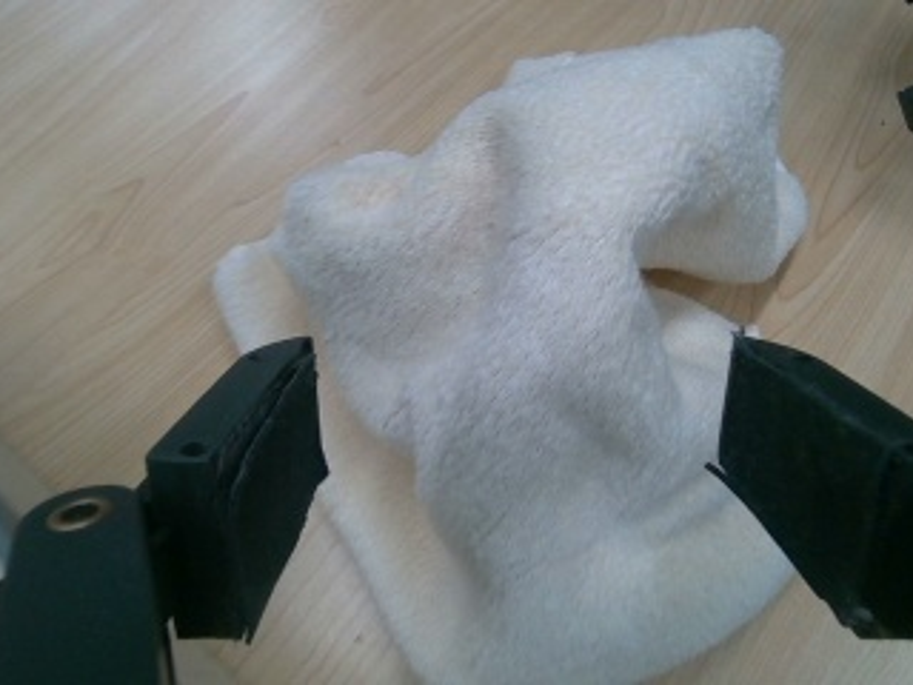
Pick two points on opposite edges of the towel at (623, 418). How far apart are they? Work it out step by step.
Physical size ≈ 18.5 cm
Edge pixels: (466, 113), (733, 630)
Size in the image = √((733 - 466)² + (630 - 113)²) = 582 px
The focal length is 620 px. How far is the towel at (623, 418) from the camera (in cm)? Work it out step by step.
Distance = focal length × physical size / size in the image = 620 × 18.5 / 582 = 19.7 cm
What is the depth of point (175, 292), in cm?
26.6
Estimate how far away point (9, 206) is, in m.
0.289
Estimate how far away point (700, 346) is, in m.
0.240
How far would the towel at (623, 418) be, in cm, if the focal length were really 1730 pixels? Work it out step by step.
Distance = focal length × physical size / size in the image = 1730 × 18.5 / 582 = 55.0 cm
